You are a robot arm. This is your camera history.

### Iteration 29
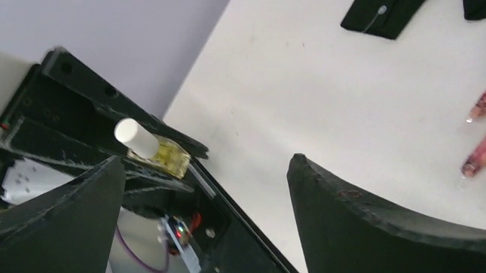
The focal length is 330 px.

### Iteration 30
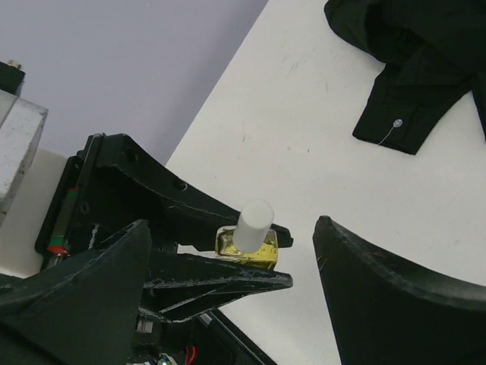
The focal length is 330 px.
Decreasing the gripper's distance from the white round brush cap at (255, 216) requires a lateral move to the right.
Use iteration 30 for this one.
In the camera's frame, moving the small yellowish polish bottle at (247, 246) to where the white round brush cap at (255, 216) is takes 0 cm right, 2 cm up and 2 cm back.
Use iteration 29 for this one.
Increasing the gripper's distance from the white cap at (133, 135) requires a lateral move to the right.
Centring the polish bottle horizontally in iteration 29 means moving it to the right.
